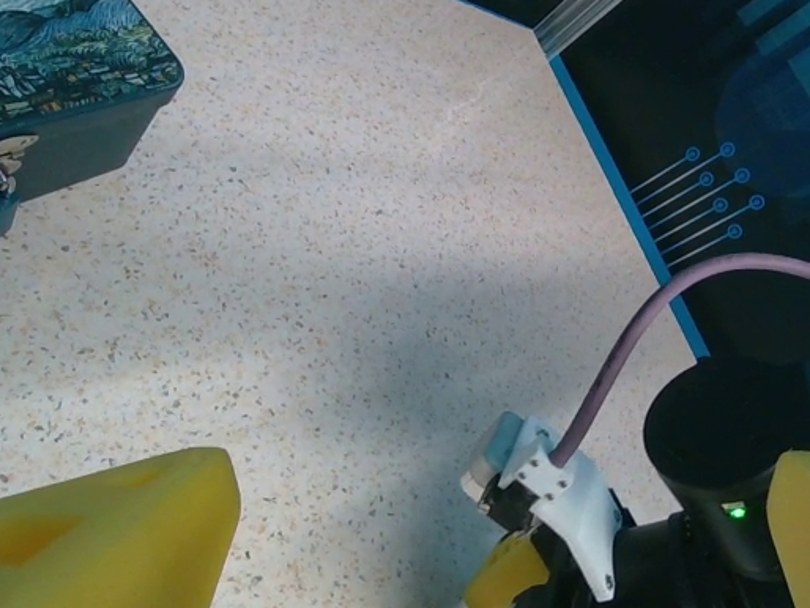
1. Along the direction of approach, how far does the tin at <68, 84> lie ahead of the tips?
~17.8 centimetres.
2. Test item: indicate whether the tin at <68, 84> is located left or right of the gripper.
Left.
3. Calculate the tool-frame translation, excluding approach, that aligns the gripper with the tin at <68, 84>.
Left 17.5 centimetres / up 2.3 centimetres.
